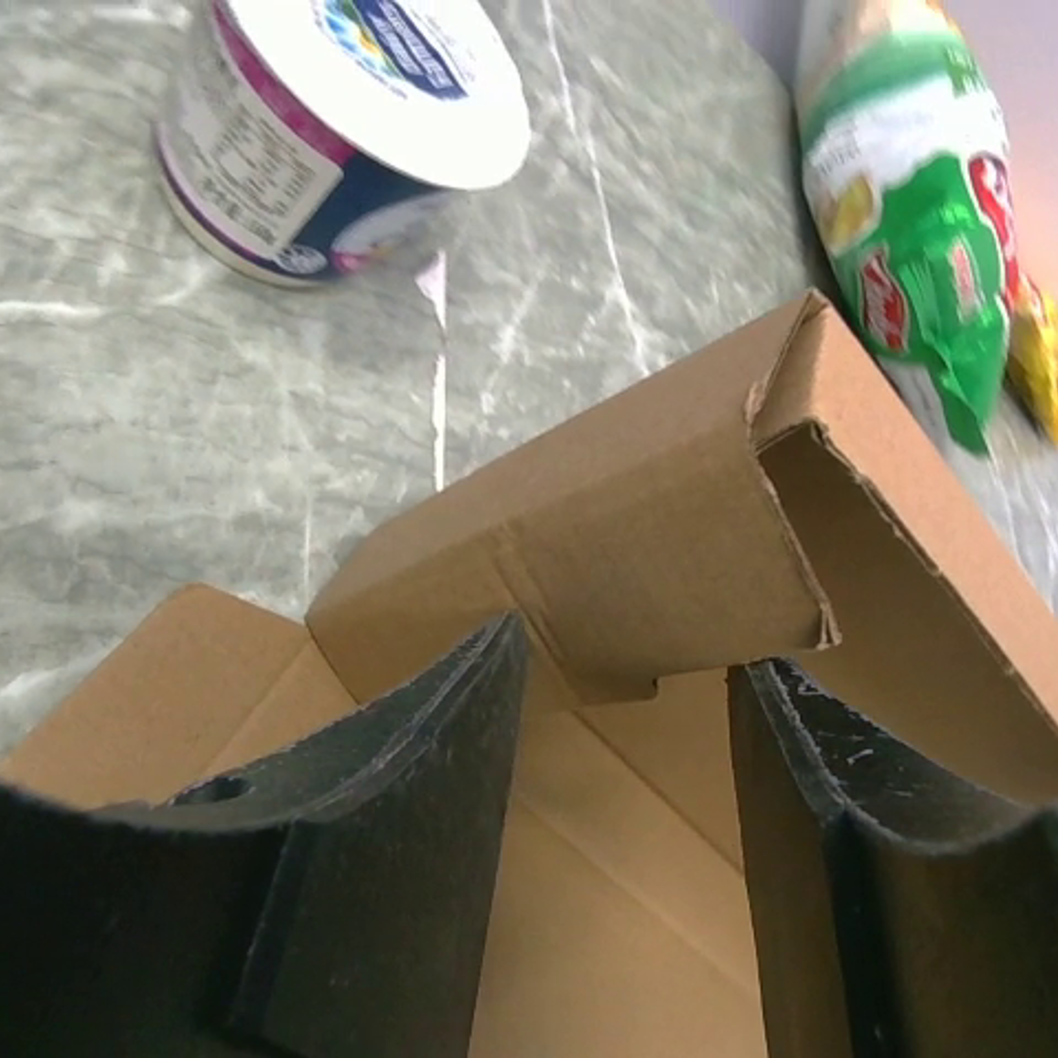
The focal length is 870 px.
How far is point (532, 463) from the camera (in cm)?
15.2
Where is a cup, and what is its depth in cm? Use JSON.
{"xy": [342, 111], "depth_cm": 16.3}
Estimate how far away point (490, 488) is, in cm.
15.8
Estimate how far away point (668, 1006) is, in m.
0.230
